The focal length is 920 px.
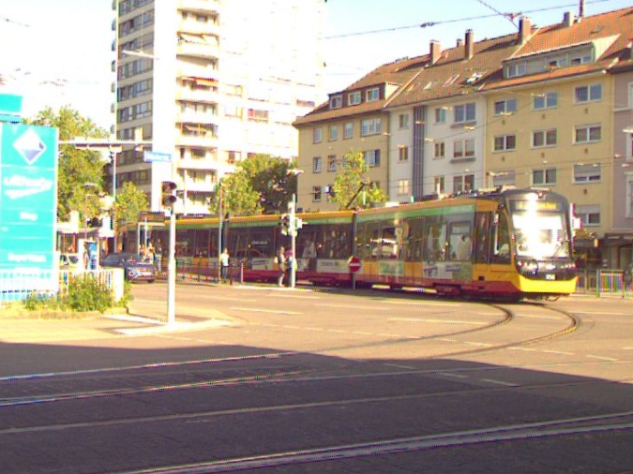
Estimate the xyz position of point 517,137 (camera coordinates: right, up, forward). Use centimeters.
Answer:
(1467, 726, 7362)

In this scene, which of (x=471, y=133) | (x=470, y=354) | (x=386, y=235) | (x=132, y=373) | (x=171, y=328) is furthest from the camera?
(x=471, y=133)

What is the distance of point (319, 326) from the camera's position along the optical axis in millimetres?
17065

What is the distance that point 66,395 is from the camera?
7869 millimetres

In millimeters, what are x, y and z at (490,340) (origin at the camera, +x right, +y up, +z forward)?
(2628, -1558, 15125)

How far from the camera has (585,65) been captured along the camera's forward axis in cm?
6827

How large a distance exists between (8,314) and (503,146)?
6103 cm

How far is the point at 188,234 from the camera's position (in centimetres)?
5205

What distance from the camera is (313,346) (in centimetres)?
1315

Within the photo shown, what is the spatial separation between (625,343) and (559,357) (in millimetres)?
2716

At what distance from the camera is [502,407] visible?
8494 millimetres

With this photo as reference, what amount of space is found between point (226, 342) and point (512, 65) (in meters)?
64.8

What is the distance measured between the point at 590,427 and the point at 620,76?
63.5 meters

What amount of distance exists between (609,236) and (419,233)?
122 ft

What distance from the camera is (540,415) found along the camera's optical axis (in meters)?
8.22

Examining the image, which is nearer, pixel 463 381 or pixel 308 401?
pixel 308 401

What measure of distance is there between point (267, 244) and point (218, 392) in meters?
37.5

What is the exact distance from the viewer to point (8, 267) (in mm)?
18809

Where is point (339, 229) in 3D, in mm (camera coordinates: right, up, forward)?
(805, 304, 37420)

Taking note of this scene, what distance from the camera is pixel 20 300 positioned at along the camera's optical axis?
18.0 m

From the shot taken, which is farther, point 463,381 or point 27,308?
point 27,308

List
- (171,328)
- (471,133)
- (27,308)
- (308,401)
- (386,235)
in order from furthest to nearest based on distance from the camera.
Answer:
(471,133), (386,235), (27,308), (171,328), (308,401)

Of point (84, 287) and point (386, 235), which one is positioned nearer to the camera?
point (84, 287)
